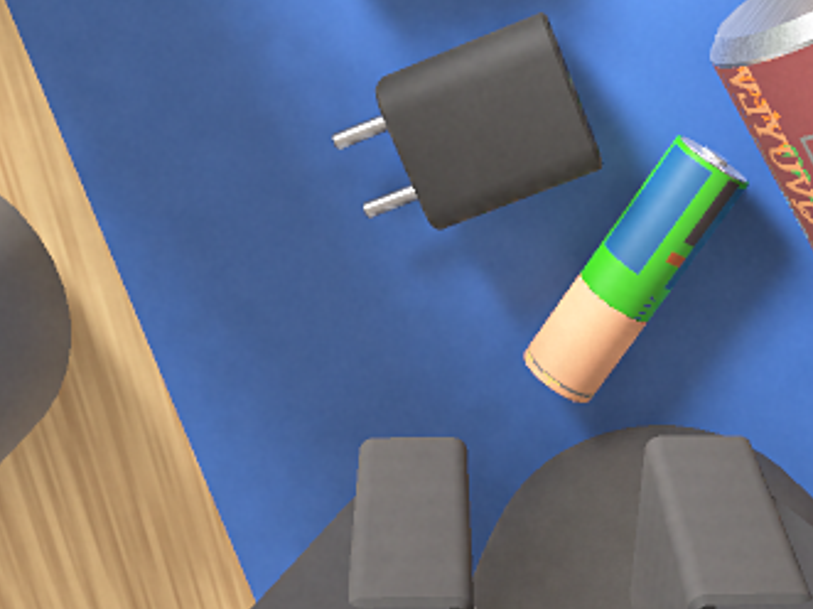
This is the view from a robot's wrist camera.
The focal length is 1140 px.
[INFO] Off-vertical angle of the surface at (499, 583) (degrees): 4
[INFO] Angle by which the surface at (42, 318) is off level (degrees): 90
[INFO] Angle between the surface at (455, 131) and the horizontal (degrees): 0
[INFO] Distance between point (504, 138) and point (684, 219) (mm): 48
